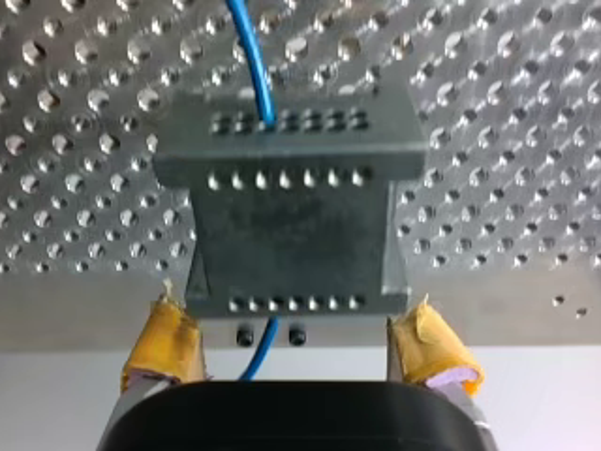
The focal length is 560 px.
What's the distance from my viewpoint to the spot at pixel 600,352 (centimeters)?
Roughly 33.3 centimetres.
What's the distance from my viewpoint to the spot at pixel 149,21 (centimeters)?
Roughly 21.0 centimetres.
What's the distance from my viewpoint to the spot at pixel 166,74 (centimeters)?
Roughly 22.3 centimetres.
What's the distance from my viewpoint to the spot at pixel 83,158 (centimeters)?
Roughly 24.6 centimetres.
